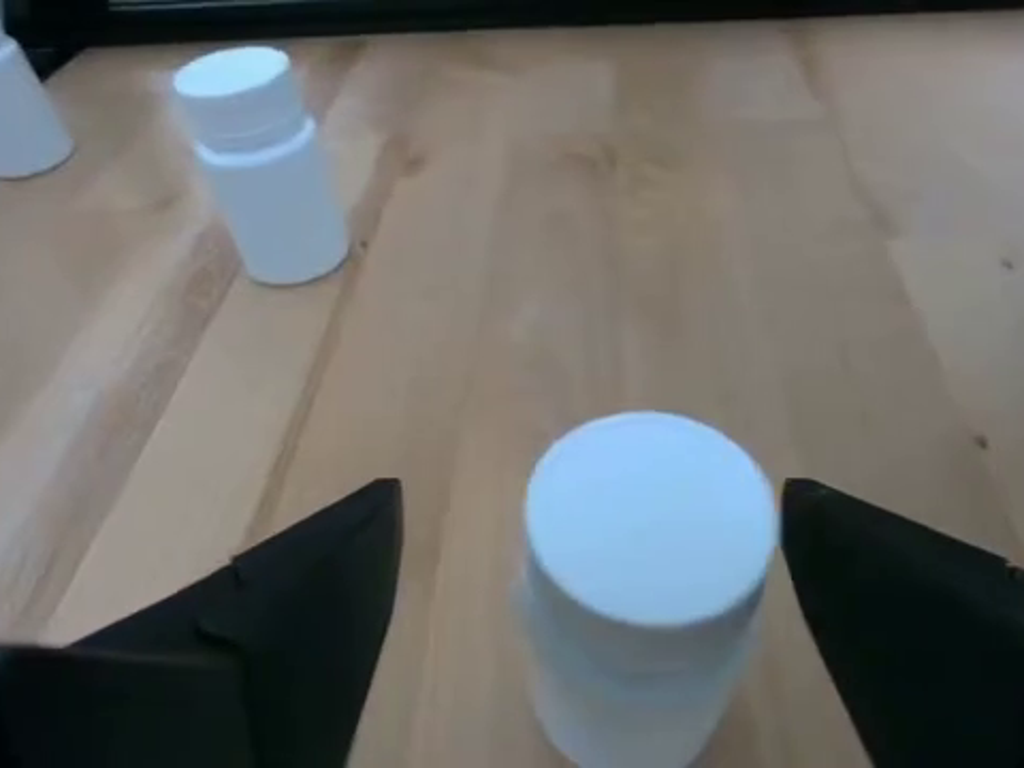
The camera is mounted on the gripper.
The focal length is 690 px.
width across the bottle seen at <250, 124>: 37 mm
